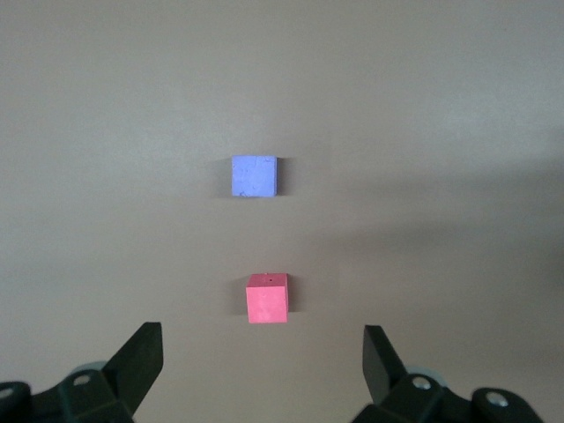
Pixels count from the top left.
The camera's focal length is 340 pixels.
To line up with the purple cube at (253, 176), the gripper should sidestep left.
the on-screen vertical direction for getting the pinkish-red cube at (268, 297) to the purple cube at (253, 176) is up
